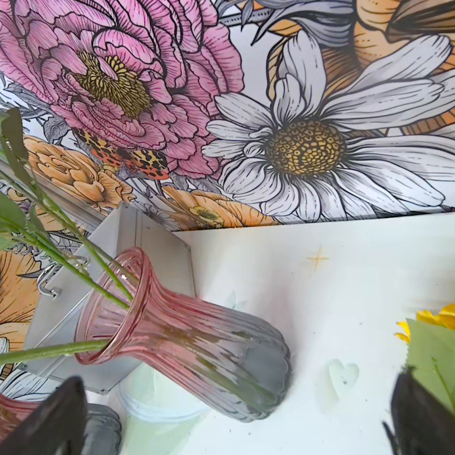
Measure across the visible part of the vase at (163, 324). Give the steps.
Physical size: about 22.5 cm
Endpoints: (87, 298), (290, 370)
Apparent size = sqrt((290 - 87)^2 + (370 - 298)^2) = 215 px
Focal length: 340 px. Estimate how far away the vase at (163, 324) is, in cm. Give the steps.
Depth = focal length * physical size / apparent size = 340 * 22.5 / 215 = 35.6 cm
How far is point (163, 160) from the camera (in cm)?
50.7
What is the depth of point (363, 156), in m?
0.352
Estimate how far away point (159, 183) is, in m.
0.578
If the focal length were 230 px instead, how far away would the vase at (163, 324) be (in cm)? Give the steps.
Depth = focal length * physical size / apparent size = 230 * 22.5 / 215 = 24.1 cm
